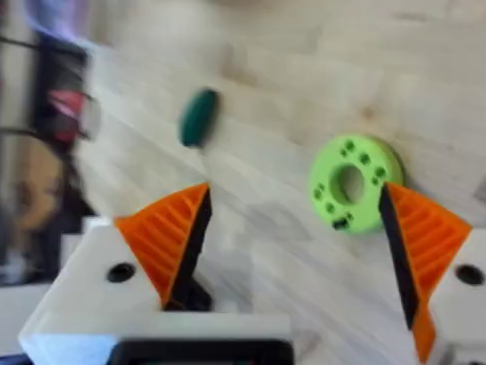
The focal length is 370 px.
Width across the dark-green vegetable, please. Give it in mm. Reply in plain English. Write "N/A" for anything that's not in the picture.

I'd put it at 42 mm.

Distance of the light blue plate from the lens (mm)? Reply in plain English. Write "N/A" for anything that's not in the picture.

N/A

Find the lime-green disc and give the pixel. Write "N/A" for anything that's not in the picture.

<352, 183>

